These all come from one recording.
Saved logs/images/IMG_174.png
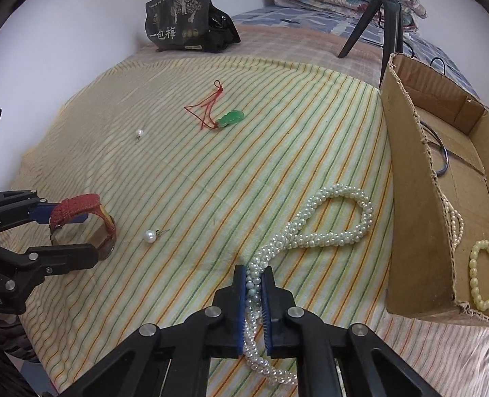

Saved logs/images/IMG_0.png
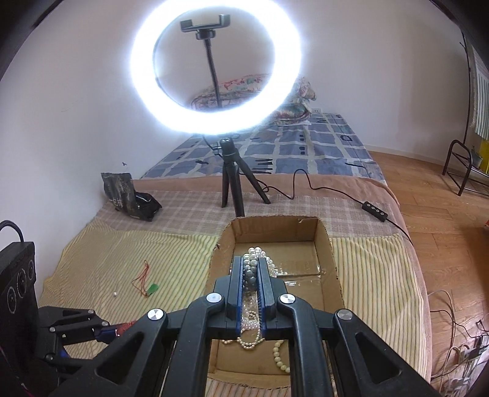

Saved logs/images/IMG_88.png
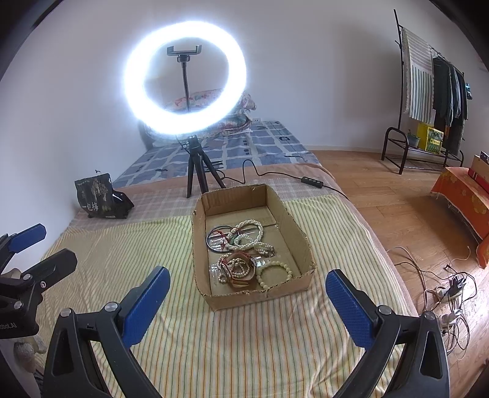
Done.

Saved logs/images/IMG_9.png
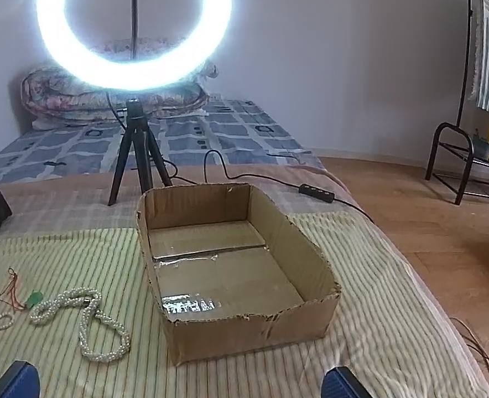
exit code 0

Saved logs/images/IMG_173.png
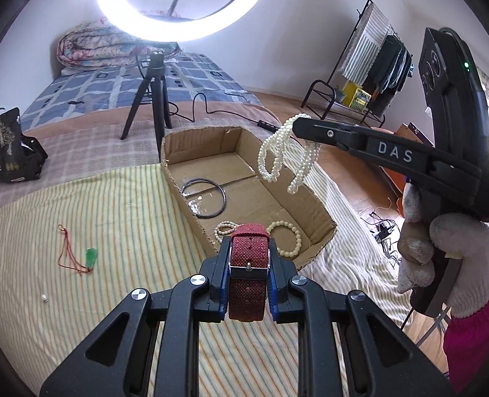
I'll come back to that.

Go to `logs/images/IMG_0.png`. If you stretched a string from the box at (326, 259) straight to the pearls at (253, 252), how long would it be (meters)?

approx. 0.190 m

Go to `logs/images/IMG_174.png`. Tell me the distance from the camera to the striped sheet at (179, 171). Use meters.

approx. 0.166 m

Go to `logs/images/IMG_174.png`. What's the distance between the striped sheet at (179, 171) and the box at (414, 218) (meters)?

approx. 0.169 m

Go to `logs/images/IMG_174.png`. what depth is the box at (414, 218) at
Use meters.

approx. 0.084 m

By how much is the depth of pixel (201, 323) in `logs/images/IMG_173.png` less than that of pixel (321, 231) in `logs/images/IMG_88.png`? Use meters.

0.194 m

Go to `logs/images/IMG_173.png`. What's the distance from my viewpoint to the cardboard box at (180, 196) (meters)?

approx. 0.224 m

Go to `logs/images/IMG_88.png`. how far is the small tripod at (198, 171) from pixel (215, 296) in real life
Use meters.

approx. 0.317 m

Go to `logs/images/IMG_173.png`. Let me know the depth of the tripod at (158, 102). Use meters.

approx. 0.275 m

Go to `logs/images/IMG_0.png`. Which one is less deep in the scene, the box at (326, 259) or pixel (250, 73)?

the box at (326, 259)

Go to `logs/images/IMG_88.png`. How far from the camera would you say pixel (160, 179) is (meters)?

approx. 0.701 m

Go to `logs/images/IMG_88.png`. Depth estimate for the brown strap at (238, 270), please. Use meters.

approx. 0.321 m

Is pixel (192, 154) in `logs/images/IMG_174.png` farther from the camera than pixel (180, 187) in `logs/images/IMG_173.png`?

nope

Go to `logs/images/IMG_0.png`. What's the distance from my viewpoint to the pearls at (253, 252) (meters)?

approx. 0.127 m

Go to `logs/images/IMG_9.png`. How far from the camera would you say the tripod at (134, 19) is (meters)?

approx. 0.409 m

